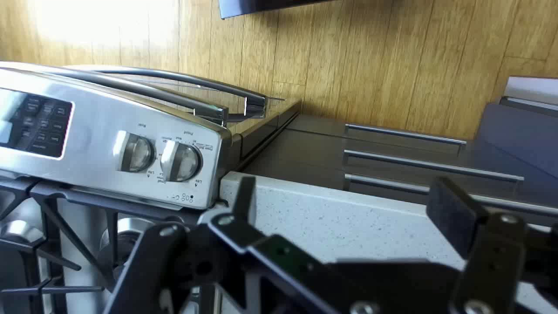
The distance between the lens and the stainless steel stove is 45.4 cm.
